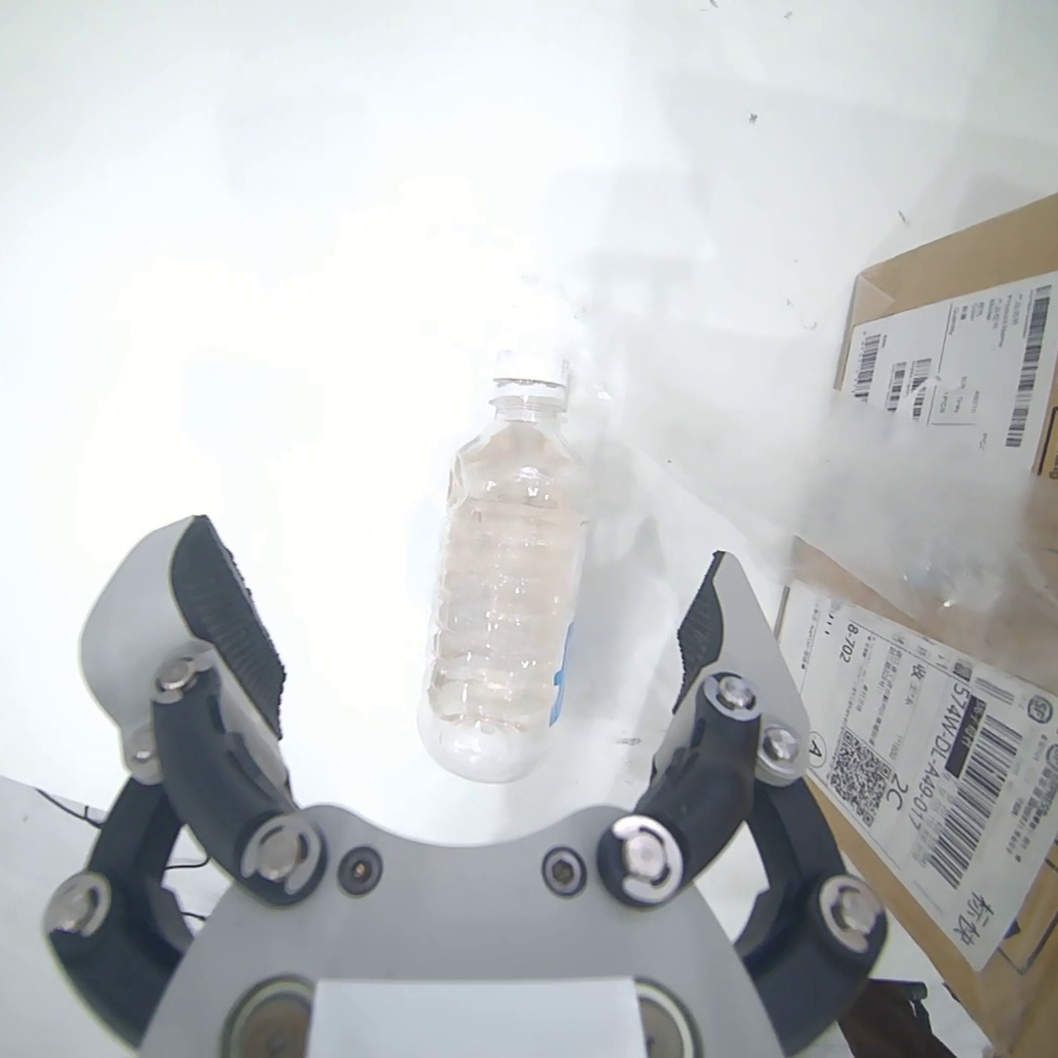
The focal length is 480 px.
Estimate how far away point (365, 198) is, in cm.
21.2
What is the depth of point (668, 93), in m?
0.195
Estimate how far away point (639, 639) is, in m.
0.251
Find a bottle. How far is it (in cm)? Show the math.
Position in the image: (518, 486)
Endpoints: (441, 556), (579, 574)
Size in pixels = √((579 − 441)² + (574 − 556)²) = 139 px
True size ≈ 5.6 cm
Depth = focal length × true size / size in pixels = 480 × 5.6 / 139 = 19.3 cm
